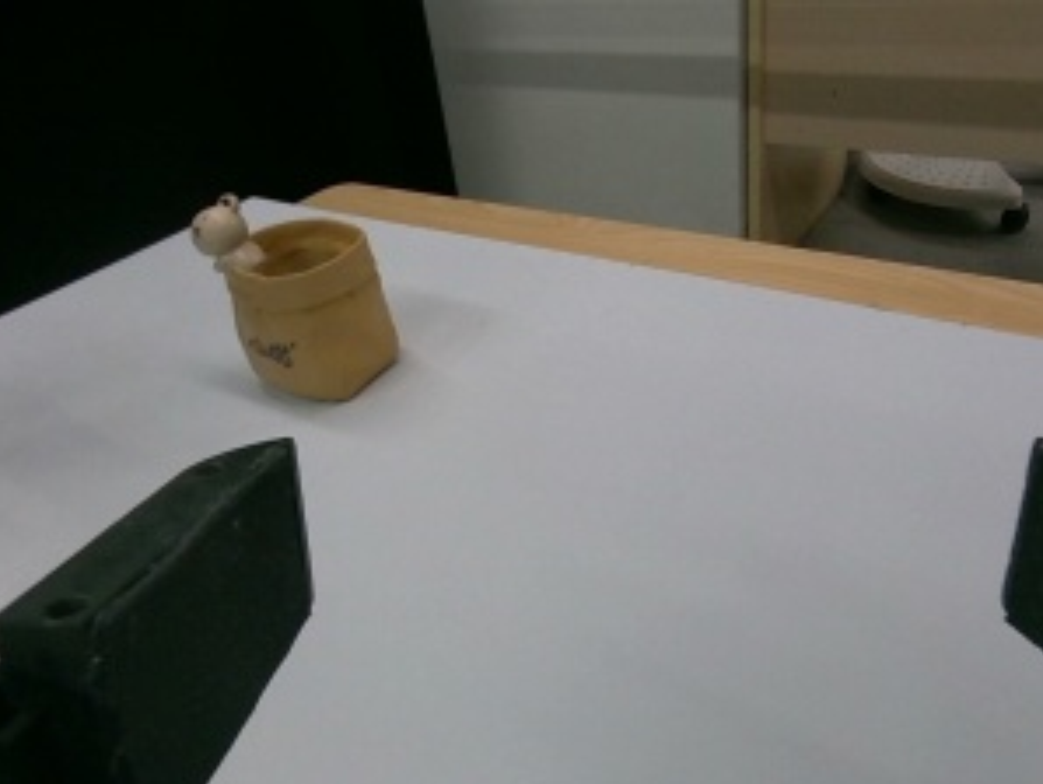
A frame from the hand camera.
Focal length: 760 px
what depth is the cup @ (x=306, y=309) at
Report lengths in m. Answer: 0.373 metres
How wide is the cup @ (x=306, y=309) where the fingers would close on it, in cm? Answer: 7.7 centimetres
